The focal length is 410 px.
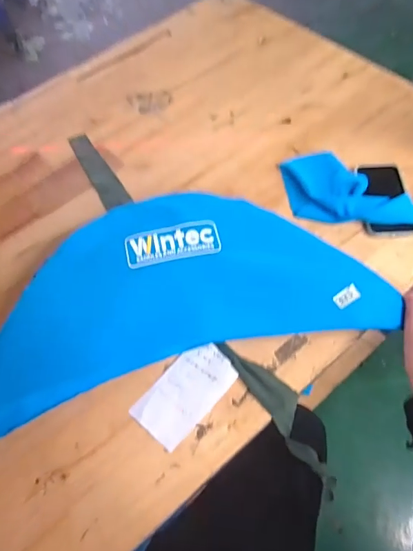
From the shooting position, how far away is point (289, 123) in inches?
31.27

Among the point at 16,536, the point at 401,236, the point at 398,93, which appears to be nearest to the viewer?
the point at 16,536

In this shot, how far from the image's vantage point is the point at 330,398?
1.321 metres

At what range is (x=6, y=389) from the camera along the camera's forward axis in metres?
0.473

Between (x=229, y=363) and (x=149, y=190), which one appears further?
(x=149, y=190)

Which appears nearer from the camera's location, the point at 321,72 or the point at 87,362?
the point at 87,362

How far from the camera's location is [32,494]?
1.500 ft

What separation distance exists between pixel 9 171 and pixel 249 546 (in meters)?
0.728

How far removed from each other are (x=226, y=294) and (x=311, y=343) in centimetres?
13.4

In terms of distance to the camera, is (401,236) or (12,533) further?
(401,236)

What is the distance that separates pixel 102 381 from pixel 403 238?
1.628 feet

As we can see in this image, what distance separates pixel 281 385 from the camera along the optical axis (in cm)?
51.9

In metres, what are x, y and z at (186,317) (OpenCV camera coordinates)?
(-0.029, 0.061, 0.565)

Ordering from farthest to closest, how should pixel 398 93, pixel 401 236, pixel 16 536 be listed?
pixel 398 93 → pixel 401 236 → pixel 16 536

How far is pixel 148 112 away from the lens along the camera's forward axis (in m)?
0.816

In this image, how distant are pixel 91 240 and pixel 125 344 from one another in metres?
0.149

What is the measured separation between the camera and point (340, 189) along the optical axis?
692mm

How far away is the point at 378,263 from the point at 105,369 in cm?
42.9

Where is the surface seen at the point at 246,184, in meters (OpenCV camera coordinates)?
(0.066, -0.150, 0.715)

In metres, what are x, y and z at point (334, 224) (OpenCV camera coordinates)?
(0.198, -0.076, 0.660)

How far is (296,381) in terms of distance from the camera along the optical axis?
1.747 ft

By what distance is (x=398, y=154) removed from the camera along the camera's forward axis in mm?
750

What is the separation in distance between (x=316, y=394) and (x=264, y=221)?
81.1 cm
